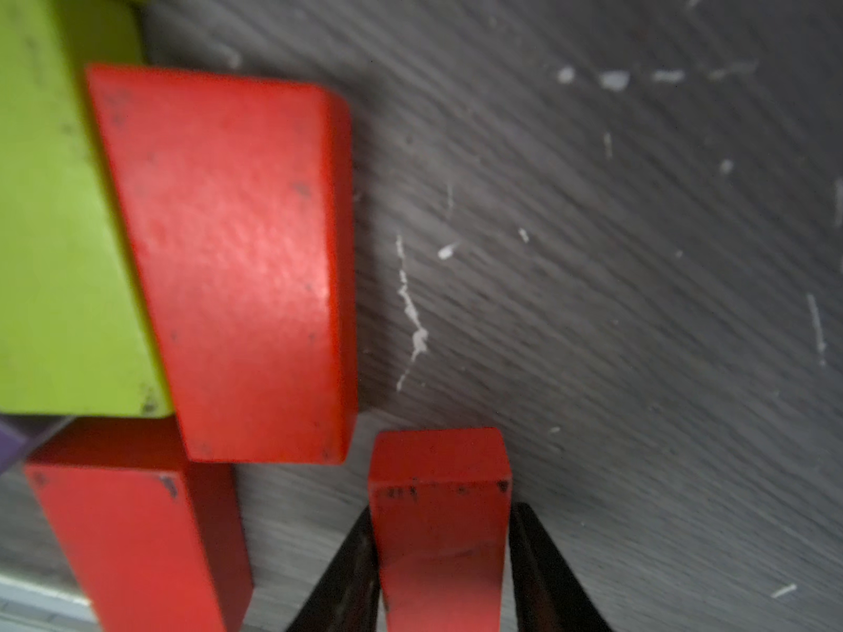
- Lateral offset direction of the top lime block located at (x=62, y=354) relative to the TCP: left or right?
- left
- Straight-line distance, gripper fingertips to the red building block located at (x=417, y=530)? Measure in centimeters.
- 2.2 centimeters
